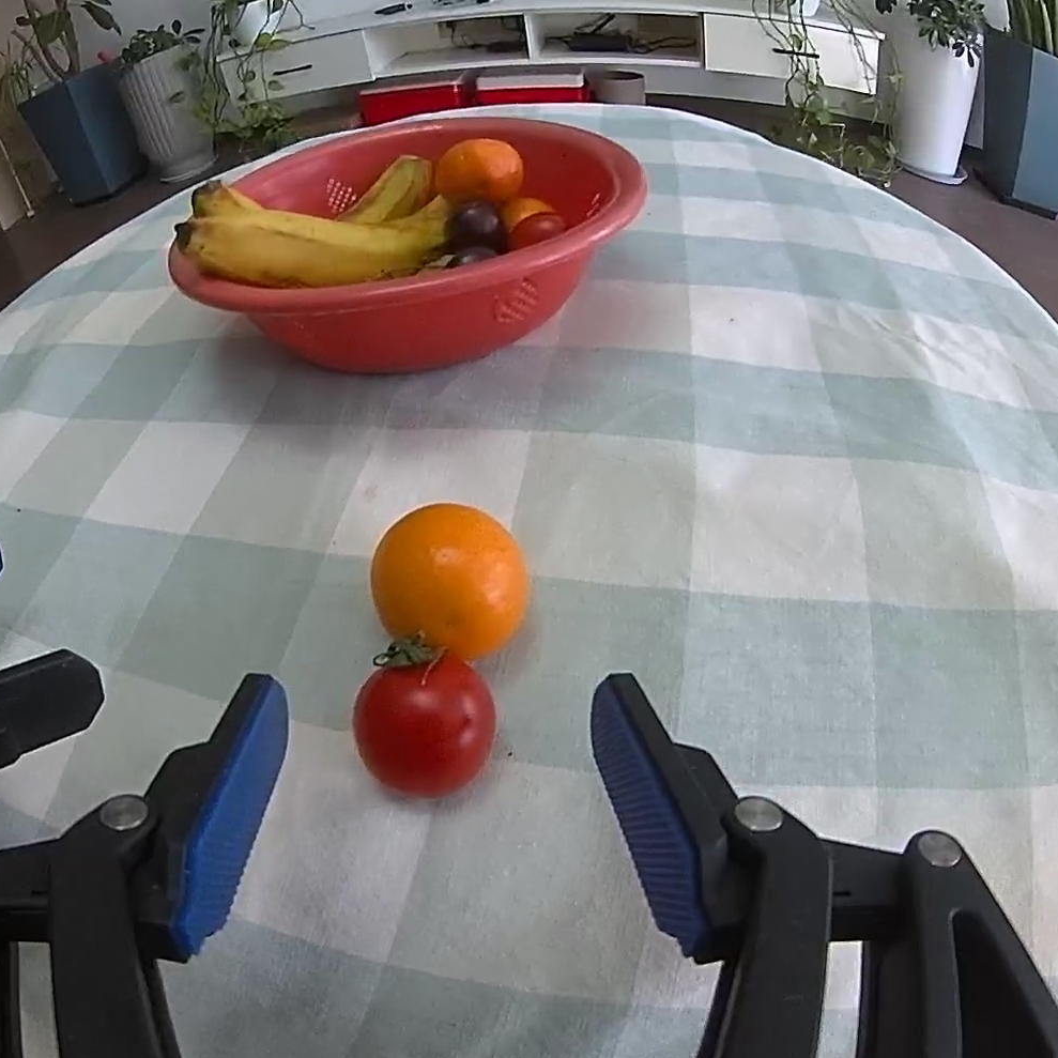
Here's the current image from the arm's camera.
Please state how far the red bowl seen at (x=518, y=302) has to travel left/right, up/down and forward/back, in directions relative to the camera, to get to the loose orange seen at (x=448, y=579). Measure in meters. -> Left: 0.025 m, down: 0.086 m, back: 0.064 m.
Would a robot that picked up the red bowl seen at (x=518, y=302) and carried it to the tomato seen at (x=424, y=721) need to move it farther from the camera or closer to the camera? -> Closer.
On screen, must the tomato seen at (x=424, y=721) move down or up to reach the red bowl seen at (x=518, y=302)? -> Up.
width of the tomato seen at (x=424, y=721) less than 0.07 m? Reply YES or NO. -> YES.
